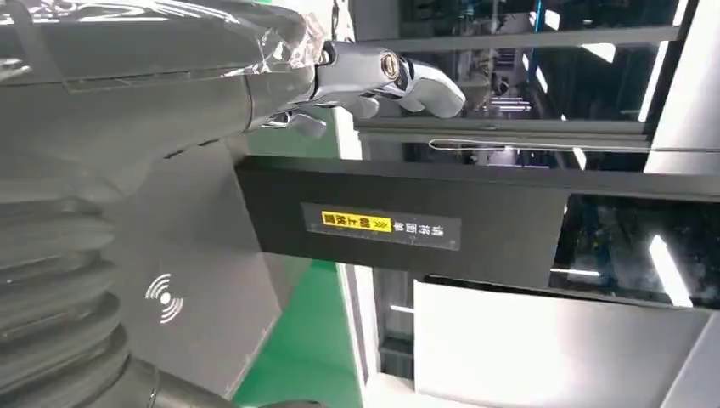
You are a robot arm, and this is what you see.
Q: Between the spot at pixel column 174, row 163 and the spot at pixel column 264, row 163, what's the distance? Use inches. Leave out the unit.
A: 4.7
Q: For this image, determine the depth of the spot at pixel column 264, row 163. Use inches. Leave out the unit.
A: 19.0
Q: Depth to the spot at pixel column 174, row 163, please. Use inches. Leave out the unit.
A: 15.3
